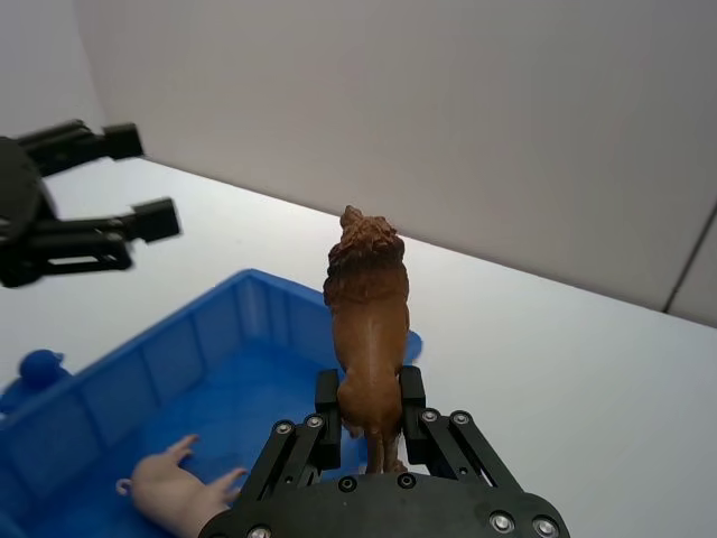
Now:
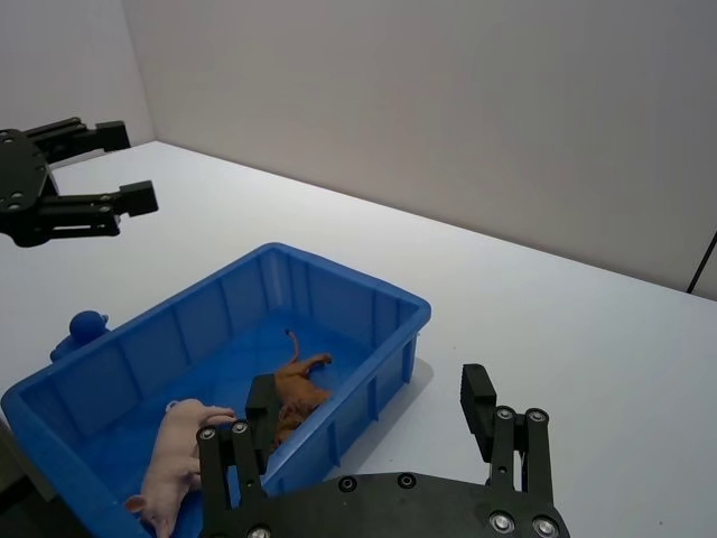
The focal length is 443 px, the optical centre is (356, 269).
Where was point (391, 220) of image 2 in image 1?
hidden
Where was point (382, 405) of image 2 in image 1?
hidden
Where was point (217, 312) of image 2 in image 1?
[190, 347]
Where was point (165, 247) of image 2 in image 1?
hidden
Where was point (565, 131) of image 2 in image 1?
[543, 151]
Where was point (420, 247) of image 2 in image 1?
hidden
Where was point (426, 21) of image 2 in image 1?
[402, 39]
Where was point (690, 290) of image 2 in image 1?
[667, 310]
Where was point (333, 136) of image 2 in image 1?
[306, 153]
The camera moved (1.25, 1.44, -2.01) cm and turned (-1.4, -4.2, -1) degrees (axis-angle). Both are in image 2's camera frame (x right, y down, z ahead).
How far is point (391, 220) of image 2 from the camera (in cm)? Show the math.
In image 1: hidden, so can't triangulate
Depth by eye: about 60.6 cm
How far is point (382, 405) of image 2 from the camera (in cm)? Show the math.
In image 1: hidden, so can't triangulate
Depth by eye: about 34.1 cm
